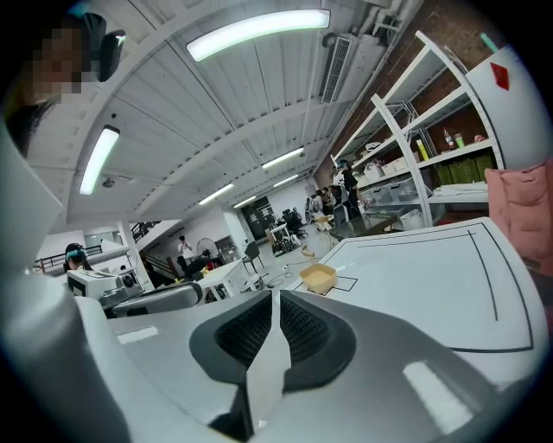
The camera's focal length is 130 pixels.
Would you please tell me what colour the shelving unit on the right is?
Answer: The shelving unit on the right is white.
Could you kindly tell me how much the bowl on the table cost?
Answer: I'm sorry, but the photo doesn't show what the bowl cost, so I can't tell.
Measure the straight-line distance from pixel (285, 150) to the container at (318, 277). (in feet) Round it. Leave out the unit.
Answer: 14
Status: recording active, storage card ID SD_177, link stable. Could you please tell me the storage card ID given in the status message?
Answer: The storage card ID is SD_177.
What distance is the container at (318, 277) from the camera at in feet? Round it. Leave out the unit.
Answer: 2
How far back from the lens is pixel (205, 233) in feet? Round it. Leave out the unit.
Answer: 17
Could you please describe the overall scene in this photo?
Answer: This is a wide, fisheye view of a busy indoor workspace, with a gripper in the foreground and a table just beyond it. Shelves holding assorted items stand on the right, and several people and pieces of furniture can be seen in the background. Long lights hang from the ceiling.
